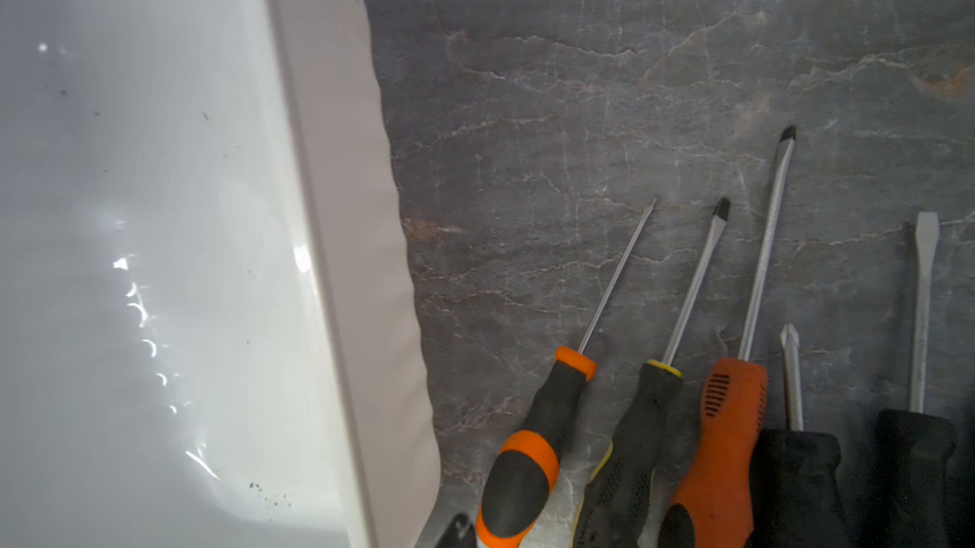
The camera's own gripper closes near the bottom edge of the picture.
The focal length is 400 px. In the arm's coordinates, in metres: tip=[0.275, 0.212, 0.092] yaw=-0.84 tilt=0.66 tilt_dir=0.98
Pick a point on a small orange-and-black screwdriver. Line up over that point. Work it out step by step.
Small orange-and-black screwdriver: at (538, 448)
Where the gripper would land: (567, 473)
Offset right in the image ≈ -0.009 m
Offset up in the image ≈ 0.012 m
Image right, in the arm's axes = (cos(yaw), sin(yaw)) = (cos(-0.84), sin(-0.84)) = (0.667, -0.745)
Image up, in the arm's axes = (-sin(yaw), cos(yaw)) = (0.745, 0.667)
Move = offset right * image right + offset up * image up = -0.009 * (0.667, -0.745) + 0.012 * (0.745, 0.667) = (0.003, 0.015) m
Goal = tip + move = (0.275, 0.212) + (0.003, 0.015) = (0.278, 0.227) m
Distance to move = sqrt(0.003^2 + 0.015^2) = 0.015 m
Lined up before moving (within 0.02 m)? 0.015 < 0.02, so yes
